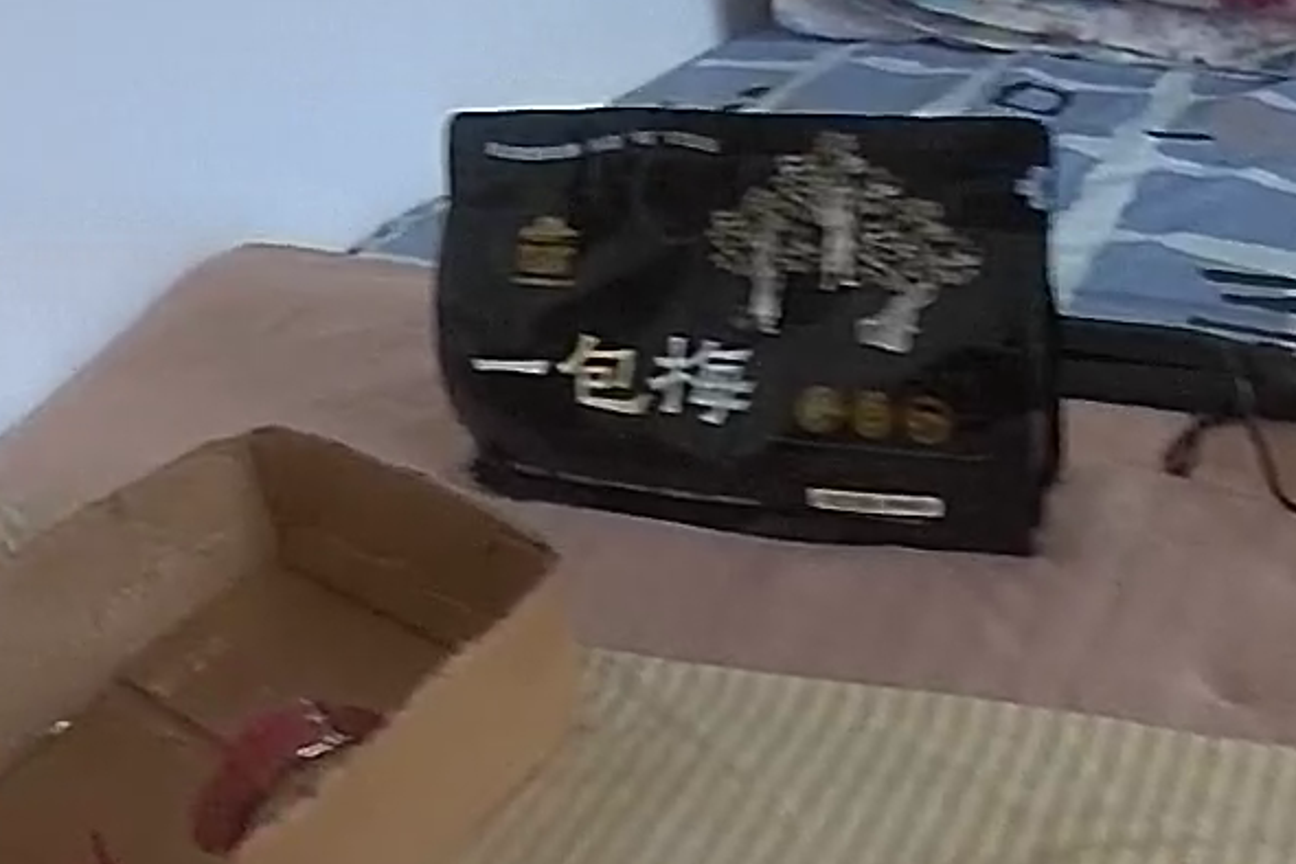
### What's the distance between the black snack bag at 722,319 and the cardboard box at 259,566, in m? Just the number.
0.197

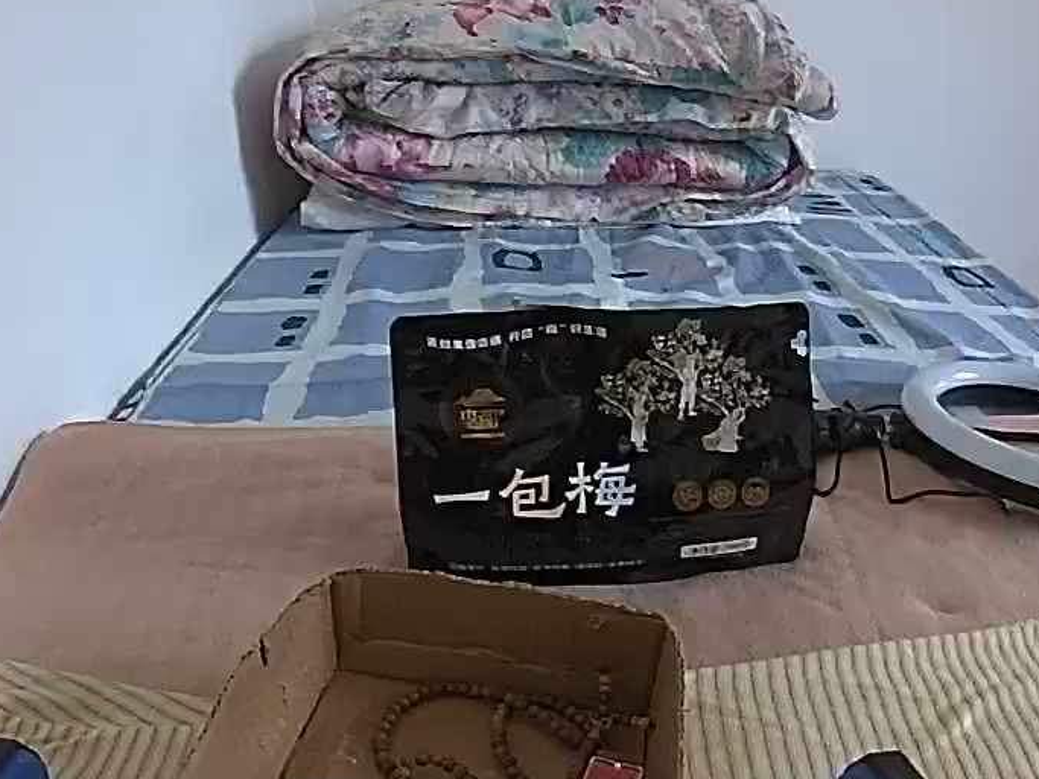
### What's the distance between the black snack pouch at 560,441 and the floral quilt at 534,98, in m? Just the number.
0.799

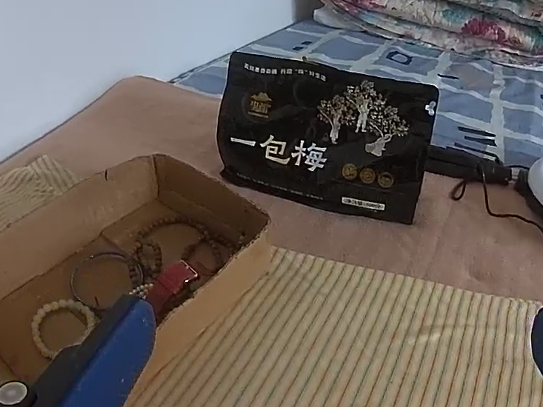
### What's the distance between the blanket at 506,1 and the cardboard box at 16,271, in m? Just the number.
1.139

